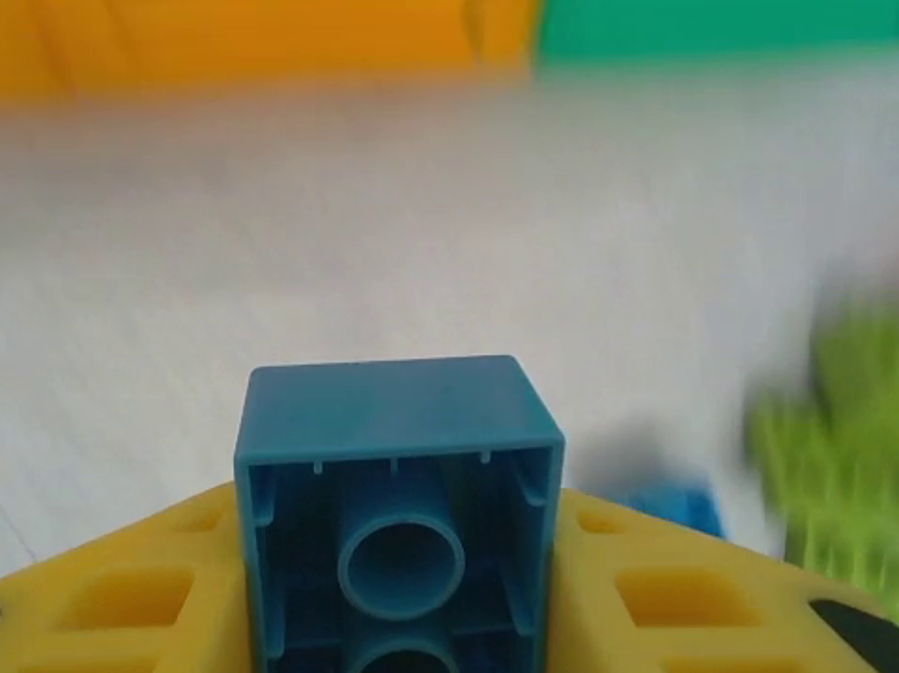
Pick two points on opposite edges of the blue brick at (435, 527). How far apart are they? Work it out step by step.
Real size ≈ 3.1 cm
Opposite edges: (243, 527), (552, 527)
Size in the image = 552 − 243 = 309 px
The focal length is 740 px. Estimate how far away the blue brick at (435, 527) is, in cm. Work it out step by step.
Depth = focal length × real size / size in the image = 740 × 3.1 / 309 = 7.4 cm
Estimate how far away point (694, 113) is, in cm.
23.3
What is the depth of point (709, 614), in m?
0.068
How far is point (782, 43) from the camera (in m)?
0.203
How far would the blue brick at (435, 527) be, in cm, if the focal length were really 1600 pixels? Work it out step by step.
Depth = focal length × real size / size in the image = 1600 × 3.1 / 309 = 16.1 cm
